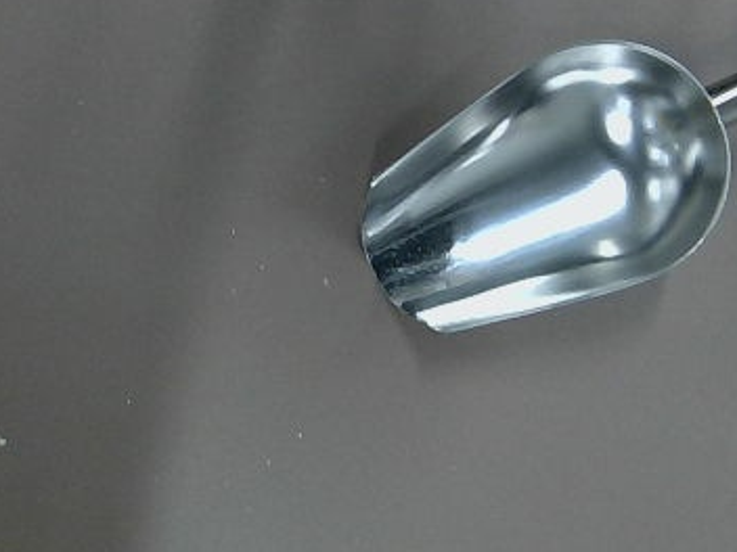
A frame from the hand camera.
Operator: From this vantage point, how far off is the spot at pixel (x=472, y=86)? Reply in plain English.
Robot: Roughly 16.4 in from the viewpoint.
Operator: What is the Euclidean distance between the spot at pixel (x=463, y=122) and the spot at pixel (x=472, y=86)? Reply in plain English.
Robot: Roughly 1.4 in in a straight line.
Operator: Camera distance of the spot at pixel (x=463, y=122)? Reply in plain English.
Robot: 15.3 in or so.
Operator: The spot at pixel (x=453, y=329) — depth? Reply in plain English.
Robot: Around 15.8 in.
